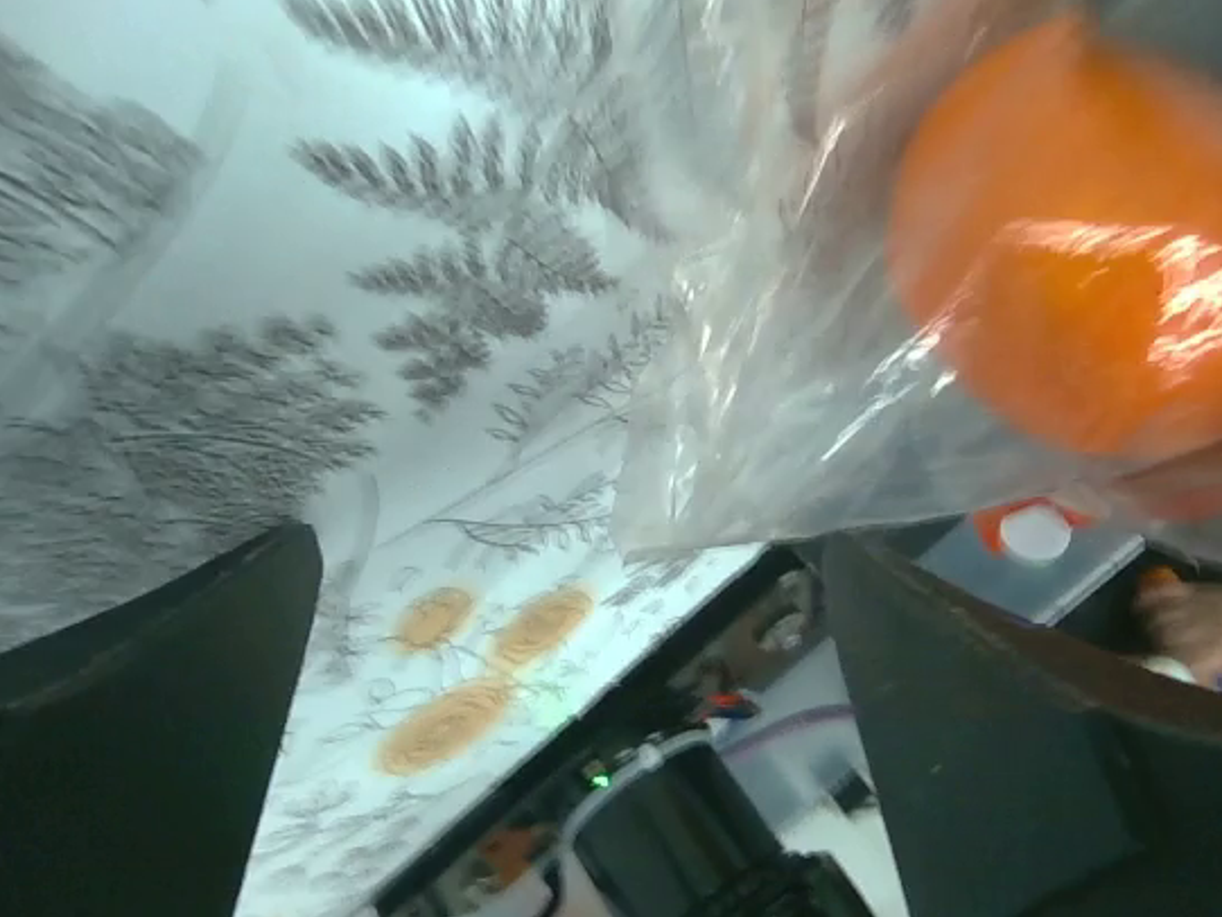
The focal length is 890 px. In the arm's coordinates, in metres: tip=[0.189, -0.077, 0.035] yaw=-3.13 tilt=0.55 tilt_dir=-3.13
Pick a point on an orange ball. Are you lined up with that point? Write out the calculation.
Orange ball: at (1092, 231)
Going straight down, the gripper lands at: (493, 444)
Gap right in the image ~ 0.078 m
Gap up in the image ~ 0.048 m
Image right, in the arm's axes = (cos(yaw), sin(yaw)) = (cos(-3.13), sin(-3.13)) = (-1.000, -0.012)
Image up, in the arm's axes = (-sin(yaw), cos(yaw)) = (0.012, -1.000)
Move = gap right * image right + gap up * image up = 0.078 * (-1.000, -0.012) + 0.048 * (0.012, -1.000) = (-0.077, -0.049) m
New position = tip + move = (0.189, -0.077) + (-0.077, -0.049) = (0.112, -0.126) m
Length of the move = sqrt((-0.077)**2 + (-0.049)**2) = 0.091 m
Lined up (within 0.02 m)? 0.091 >= 0.02, so no
